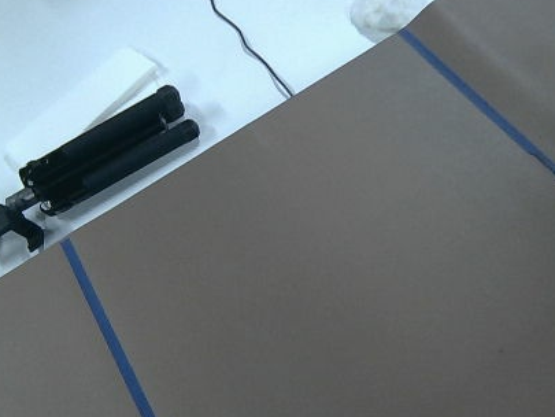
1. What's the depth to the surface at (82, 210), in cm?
74.5 cm.
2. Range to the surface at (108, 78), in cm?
82.8 cm.
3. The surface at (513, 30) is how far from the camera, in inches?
24.9 in.
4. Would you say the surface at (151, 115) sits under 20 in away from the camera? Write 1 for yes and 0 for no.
0
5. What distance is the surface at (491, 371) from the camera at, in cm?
48.0 cm.
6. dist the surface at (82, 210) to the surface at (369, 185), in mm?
349 mm.
